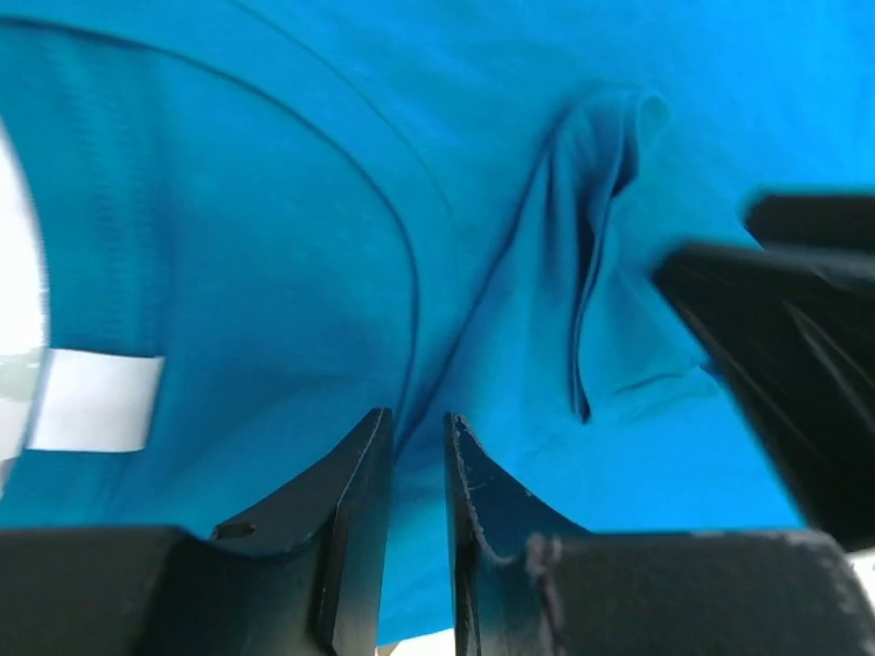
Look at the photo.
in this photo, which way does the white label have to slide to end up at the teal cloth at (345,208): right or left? right
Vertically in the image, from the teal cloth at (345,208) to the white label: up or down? down
